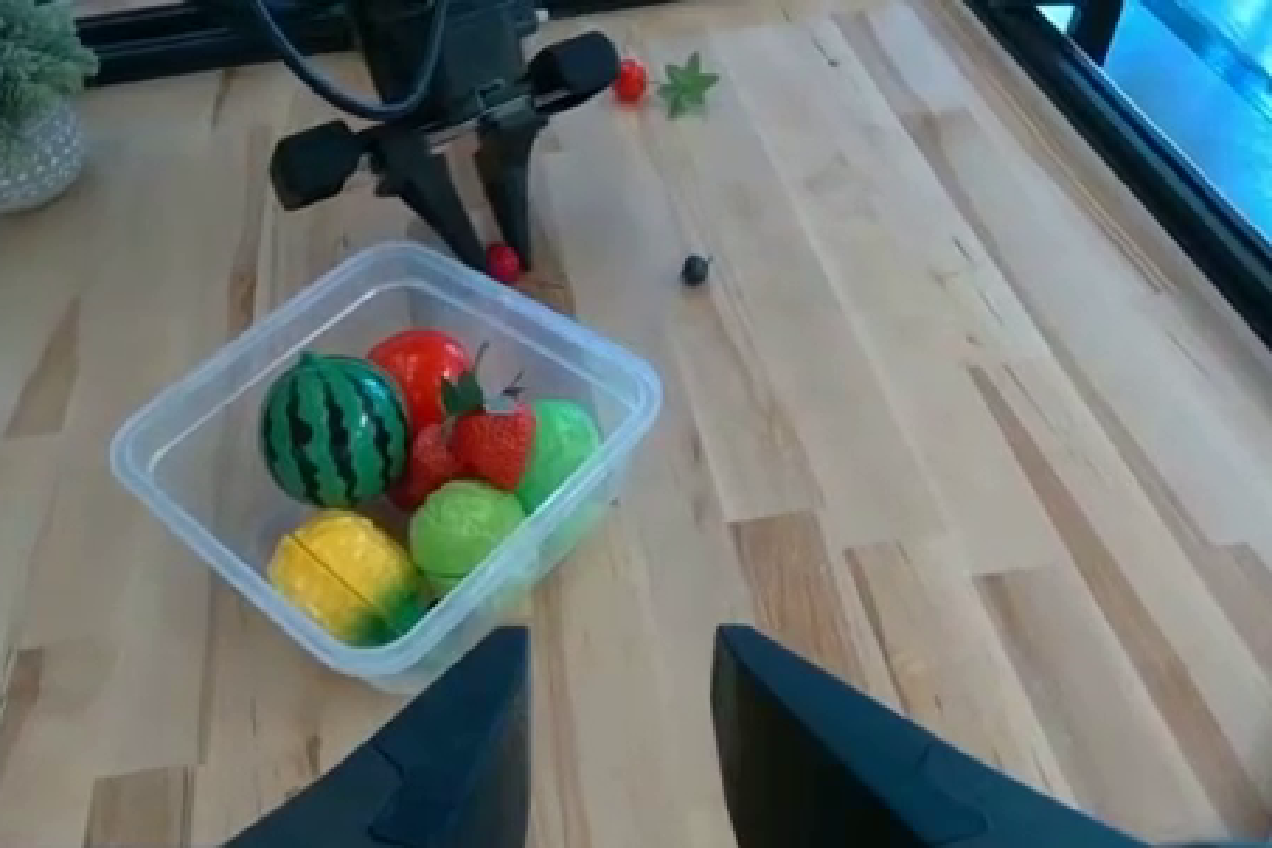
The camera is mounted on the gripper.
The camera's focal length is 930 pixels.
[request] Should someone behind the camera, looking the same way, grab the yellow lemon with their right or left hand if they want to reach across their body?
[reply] right
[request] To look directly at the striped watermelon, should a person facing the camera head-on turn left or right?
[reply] right
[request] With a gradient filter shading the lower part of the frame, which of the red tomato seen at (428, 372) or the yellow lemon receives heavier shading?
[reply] the yellow lemon
